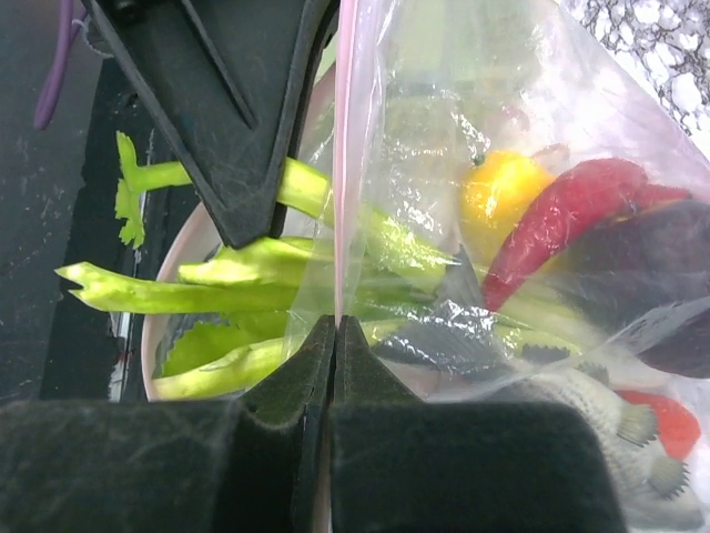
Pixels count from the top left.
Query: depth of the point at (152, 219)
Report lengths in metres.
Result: approx. 0.360 m
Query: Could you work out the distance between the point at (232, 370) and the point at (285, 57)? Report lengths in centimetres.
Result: approx. 10.0 cm
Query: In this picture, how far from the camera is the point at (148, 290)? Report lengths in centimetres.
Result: approx. 13.1 cm
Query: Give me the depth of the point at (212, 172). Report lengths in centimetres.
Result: approx. 12.8 cm
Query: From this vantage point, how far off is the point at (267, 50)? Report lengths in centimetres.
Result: approx. 12.7 cm
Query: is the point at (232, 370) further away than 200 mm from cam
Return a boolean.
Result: false
